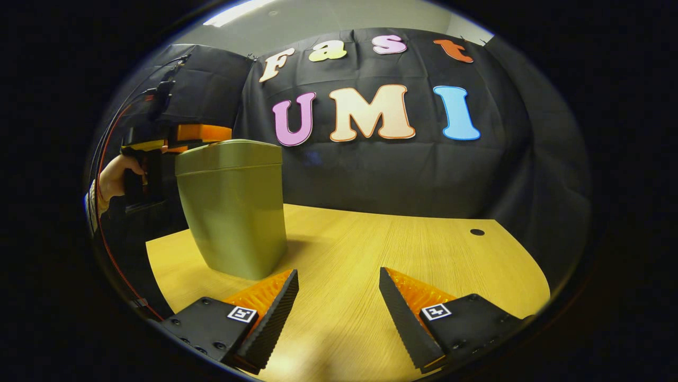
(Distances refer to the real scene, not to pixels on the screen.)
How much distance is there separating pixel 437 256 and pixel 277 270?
14.62 inches

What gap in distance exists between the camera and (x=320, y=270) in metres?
0.317

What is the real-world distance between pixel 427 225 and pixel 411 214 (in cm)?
12.1

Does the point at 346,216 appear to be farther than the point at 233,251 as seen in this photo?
Yes

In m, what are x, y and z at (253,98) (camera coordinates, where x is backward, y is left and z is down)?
(-0.867, 0.598, -0.768)

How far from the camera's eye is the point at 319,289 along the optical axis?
0.258 meters

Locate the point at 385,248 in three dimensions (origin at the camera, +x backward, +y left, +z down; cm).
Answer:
(-40.6, -11.8, 15.2)

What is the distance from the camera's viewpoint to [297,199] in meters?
0.868

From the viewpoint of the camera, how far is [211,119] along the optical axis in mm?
705

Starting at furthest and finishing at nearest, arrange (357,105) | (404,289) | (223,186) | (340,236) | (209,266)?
(357,105)
(340,236)
(209,266)
(223,186)
(404,289)

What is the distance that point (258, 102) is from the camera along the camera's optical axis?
0.864 metres

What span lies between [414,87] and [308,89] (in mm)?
543

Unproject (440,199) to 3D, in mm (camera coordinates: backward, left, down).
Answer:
(-589, -404, 16)

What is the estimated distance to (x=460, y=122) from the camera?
0.483 m

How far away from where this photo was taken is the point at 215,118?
0.732 metres

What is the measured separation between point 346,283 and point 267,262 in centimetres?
16.2

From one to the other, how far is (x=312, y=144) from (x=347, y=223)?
45.5cm

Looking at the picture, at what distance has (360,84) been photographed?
24.31 inches

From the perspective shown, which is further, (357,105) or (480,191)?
(357,105)

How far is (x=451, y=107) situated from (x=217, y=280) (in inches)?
38.50

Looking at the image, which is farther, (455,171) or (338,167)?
(338,167)

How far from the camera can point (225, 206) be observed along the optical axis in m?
0.221

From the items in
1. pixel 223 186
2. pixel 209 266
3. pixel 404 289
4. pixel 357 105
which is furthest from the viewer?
pixel 357 105
